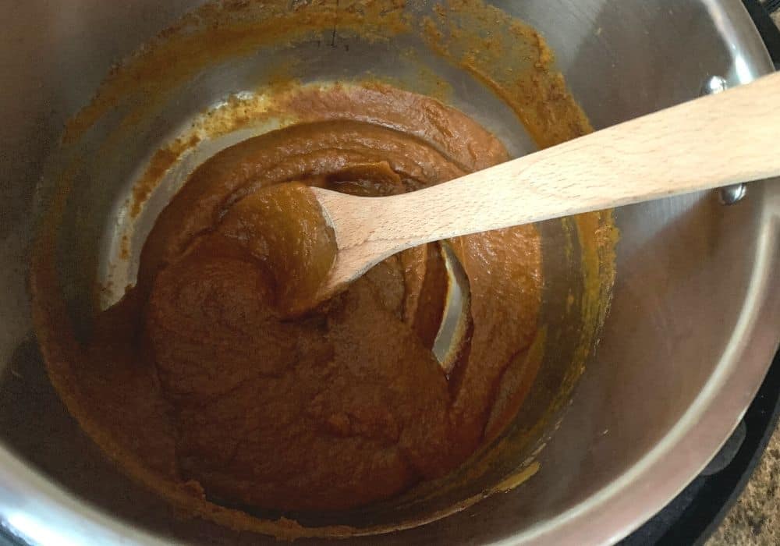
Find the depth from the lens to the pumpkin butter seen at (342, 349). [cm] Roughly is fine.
29 centimeters.
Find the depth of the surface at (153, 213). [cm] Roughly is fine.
33 centimeters.
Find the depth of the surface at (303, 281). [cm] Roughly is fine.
29 centimeters.
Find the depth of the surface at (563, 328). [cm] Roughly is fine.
30 centimeters.
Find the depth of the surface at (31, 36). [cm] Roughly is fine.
25 centimeters.
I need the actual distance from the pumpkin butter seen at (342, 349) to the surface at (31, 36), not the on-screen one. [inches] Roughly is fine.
6 inches.
